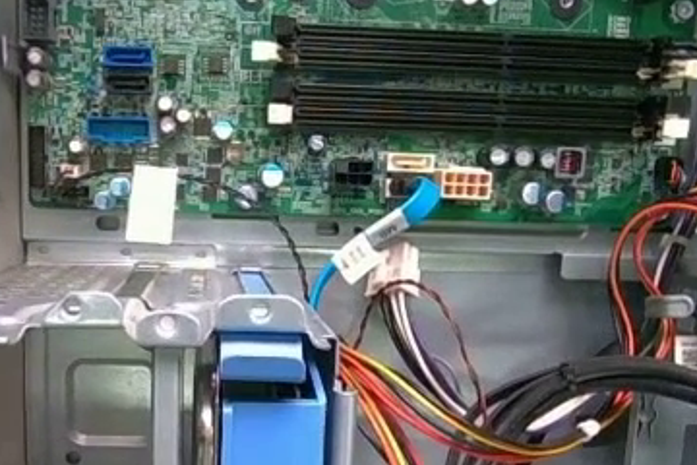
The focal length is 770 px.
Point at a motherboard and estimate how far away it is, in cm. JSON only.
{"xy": [312, 31], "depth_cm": 27.0}
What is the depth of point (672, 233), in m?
0.283
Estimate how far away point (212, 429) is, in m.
0.160
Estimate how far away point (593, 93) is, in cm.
28.0
